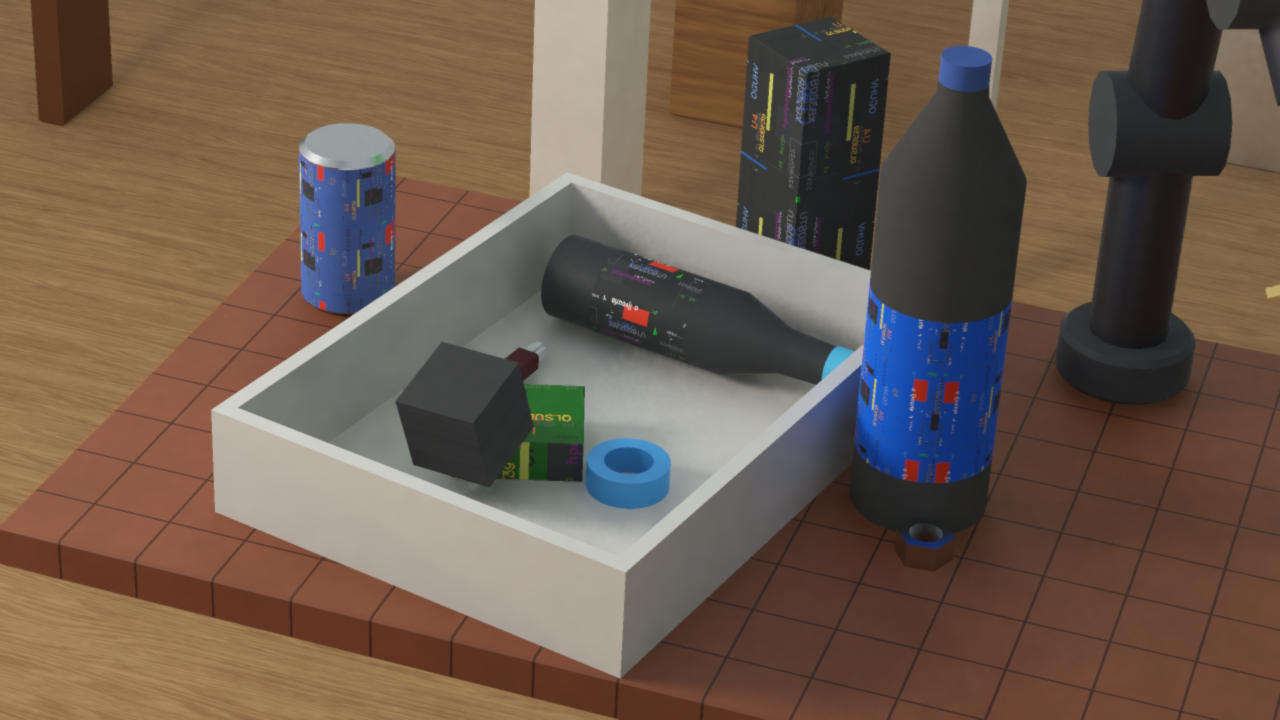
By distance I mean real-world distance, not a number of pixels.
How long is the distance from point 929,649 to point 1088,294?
6.680ft

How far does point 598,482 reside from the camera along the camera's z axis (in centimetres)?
182.7

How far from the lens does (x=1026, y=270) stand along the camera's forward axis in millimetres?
3745

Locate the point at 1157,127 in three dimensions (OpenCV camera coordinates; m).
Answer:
(0.336, -0.151, 1.874)

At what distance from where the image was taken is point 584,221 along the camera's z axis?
206.4cm

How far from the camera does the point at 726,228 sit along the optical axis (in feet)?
6.580

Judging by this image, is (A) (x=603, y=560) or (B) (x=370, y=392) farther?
(B) (x=370, y=392)

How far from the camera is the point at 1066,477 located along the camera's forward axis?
1.887 m

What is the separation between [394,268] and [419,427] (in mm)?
270

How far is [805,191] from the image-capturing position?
1.977 metres

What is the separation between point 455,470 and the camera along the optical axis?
180.5 cm

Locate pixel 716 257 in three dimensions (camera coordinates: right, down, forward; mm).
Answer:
(53, -71, 2014)

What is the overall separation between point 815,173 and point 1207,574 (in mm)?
392

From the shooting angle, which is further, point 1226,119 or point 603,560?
point 1226,119

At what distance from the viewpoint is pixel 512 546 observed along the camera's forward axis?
1.681 meters

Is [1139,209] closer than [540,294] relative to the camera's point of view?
Yes

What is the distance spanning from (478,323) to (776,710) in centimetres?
45.3
